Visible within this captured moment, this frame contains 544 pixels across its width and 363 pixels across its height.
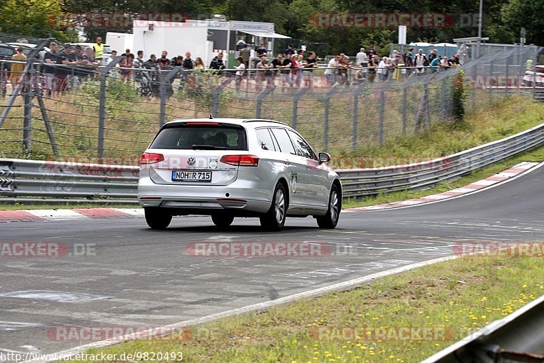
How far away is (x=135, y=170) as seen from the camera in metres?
18.4

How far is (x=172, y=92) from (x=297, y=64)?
11.6 meters

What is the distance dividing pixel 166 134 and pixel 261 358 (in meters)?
7.83

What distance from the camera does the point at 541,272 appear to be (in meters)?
9.18

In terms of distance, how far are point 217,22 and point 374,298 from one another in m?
35.1

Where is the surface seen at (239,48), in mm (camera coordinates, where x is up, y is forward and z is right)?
(5809, 39469, -1441)

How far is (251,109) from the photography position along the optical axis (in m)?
21.9

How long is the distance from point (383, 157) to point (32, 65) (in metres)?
15.8

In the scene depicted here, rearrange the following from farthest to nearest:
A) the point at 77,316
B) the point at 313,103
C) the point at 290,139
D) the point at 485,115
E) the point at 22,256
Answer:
1. the point at 485,115
2. the point at 313,103
3. the point at 290,139
4. the point at 22,256
5. the point at 77,316

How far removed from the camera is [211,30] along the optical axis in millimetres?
40969

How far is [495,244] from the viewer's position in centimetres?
1305

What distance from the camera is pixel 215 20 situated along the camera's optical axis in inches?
1660

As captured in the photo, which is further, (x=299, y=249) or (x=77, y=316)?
(x=299, y=249)

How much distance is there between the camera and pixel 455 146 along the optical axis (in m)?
34.0

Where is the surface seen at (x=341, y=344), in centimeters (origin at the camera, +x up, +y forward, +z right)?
(-102, 566, 44)

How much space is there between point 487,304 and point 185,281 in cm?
268

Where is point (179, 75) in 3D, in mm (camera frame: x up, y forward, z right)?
(2281, 19359, -1990)

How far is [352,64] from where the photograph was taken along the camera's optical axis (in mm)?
38688

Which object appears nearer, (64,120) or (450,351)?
(450,351)

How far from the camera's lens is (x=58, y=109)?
57.3 feet

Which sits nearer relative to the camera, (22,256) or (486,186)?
(22,256)

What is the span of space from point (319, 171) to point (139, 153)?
634cm

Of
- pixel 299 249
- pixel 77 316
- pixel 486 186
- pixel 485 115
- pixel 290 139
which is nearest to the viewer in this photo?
pixel 77 316
